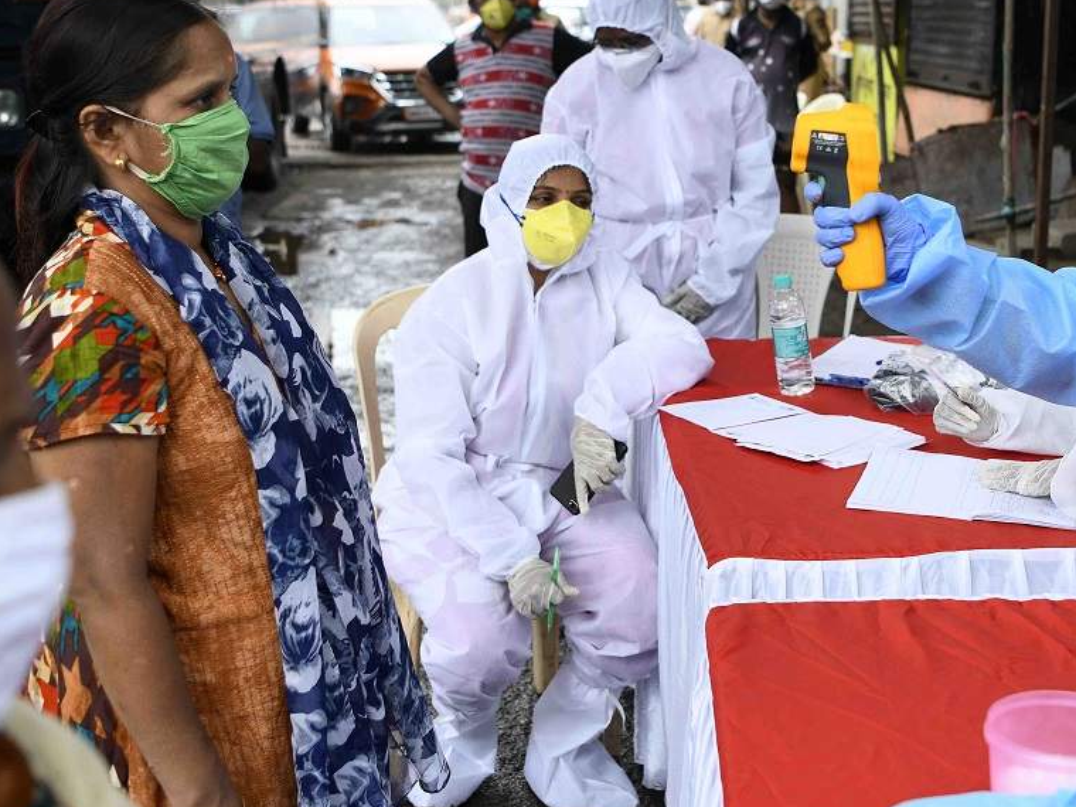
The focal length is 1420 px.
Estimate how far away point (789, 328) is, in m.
3.312
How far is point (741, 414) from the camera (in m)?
3.127
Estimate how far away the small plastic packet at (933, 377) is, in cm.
314.1
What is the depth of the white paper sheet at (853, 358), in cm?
354.3
